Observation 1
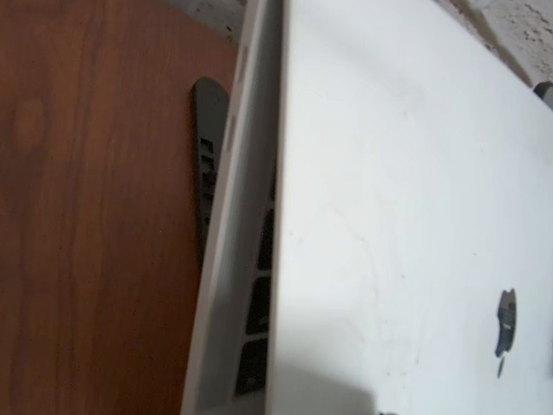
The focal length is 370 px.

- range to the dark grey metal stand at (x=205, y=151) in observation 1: 221 mm
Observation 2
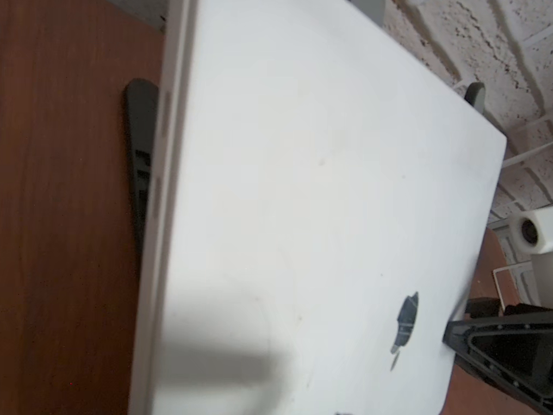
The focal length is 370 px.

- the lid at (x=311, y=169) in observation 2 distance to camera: 100 mm
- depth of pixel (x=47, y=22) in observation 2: 186 mm
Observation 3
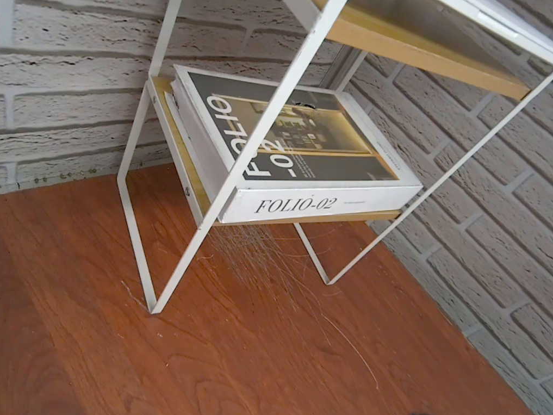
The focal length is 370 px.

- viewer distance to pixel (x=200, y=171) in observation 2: 70 mm
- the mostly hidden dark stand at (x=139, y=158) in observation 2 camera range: 197 mm
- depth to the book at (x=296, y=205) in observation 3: 358 mm
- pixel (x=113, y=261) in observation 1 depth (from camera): 164 mm
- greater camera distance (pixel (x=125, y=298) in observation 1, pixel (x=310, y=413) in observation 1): Pixel (x=125, y=298) in observation 1
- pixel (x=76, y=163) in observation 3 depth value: 488 mm
